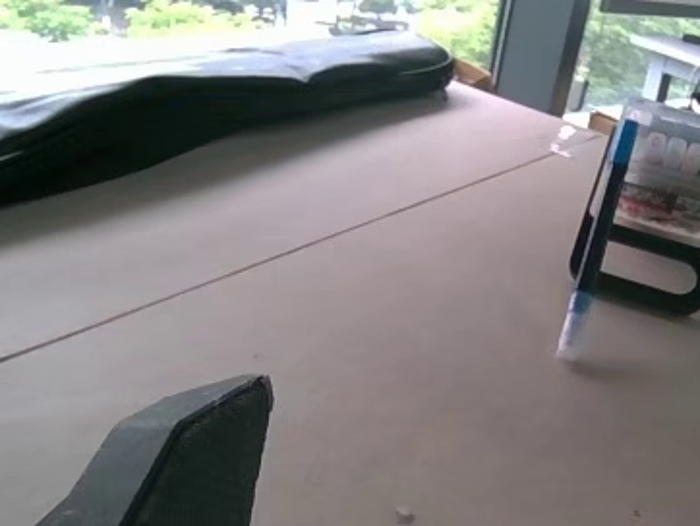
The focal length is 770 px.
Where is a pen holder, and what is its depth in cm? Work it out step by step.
Position in the image: (693, 157)
Edge pixels: (648, 308), (695, 115)
Size in the image = sqrt((695 - 648)^2 + (308 - 115)^2) = 199 px
Real size ≈ 9.6 cm
Depth = focal length * real size / size in the image = 770 * 9.6 / 199 = 37.1 cm
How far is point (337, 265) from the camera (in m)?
0.374
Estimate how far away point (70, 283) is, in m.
0.319
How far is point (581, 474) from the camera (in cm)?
27.0
